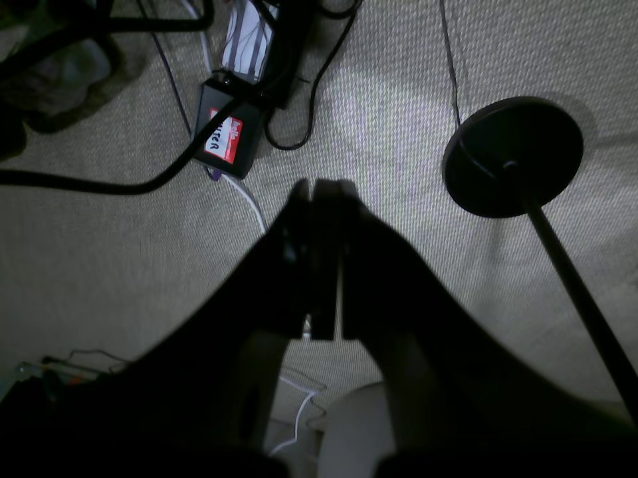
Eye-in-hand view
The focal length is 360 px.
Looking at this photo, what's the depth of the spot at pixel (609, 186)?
About 53.4cm from the camera.

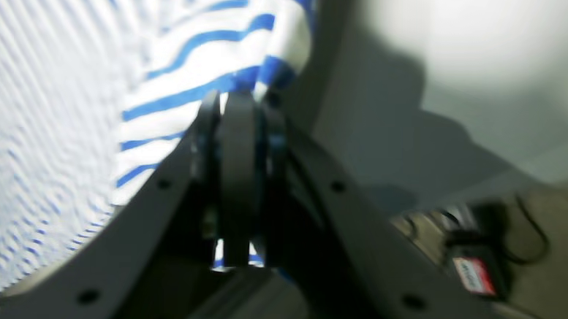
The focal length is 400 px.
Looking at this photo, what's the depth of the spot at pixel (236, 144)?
About 8.9cm from the camera.

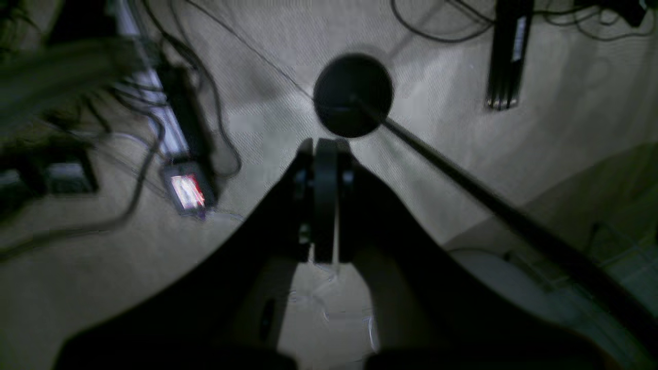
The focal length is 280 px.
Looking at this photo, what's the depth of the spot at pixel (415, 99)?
About 35.4cm from the camera.

